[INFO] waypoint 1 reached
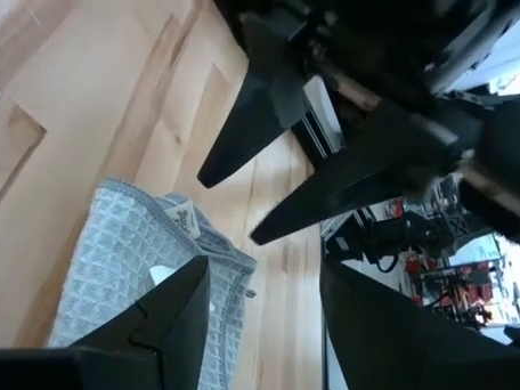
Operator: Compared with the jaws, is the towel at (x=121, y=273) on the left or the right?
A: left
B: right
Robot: A: left
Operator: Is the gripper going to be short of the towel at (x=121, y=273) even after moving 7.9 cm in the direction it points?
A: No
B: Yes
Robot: A: No
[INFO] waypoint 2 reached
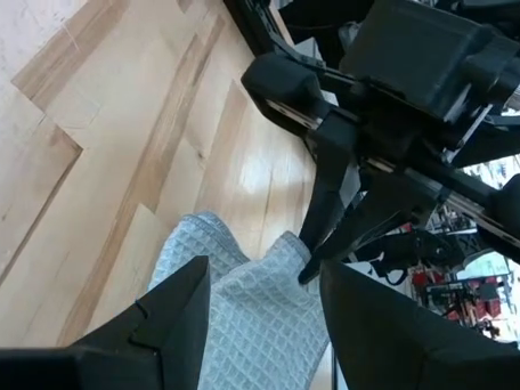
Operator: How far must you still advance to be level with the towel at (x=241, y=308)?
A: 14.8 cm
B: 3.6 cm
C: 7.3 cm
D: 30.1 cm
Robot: C: 7.3 cm
